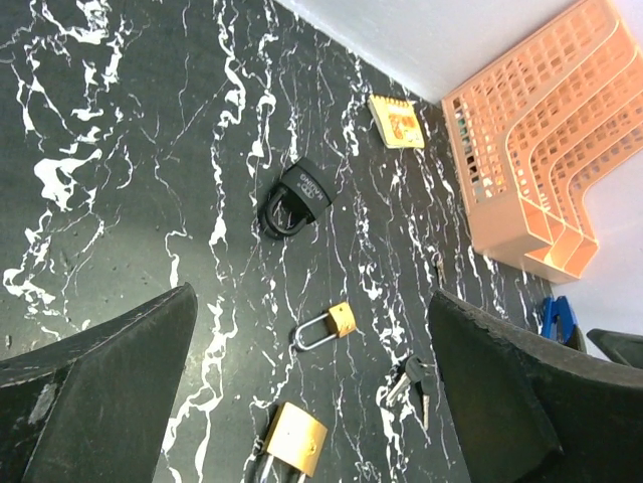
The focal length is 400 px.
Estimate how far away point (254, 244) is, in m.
0.365
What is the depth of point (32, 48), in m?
0.296
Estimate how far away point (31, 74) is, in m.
0.289
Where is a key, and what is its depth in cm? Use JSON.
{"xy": [414, 366], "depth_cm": 42.6}
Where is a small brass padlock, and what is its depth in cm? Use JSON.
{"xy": [295, 438], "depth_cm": 30.5}
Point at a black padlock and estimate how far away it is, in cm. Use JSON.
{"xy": [304, 191], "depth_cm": 39.3}
